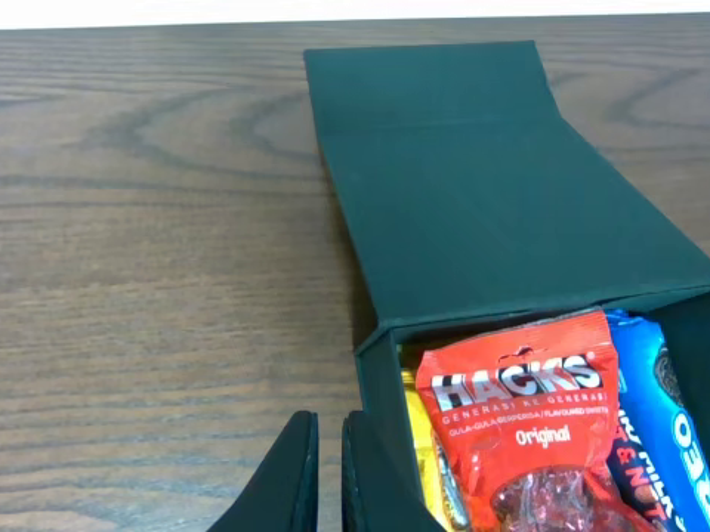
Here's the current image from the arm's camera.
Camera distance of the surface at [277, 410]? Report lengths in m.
Approx. 0.291 meters.
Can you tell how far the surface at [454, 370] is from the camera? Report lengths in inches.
Approx. 9.7 inches.
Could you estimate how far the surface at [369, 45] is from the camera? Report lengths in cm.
Approx. 39.5 centimeters.
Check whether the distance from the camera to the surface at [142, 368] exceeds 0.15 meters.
Yes.
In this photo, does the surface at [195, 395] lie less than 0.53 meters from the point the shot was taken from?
Yes.
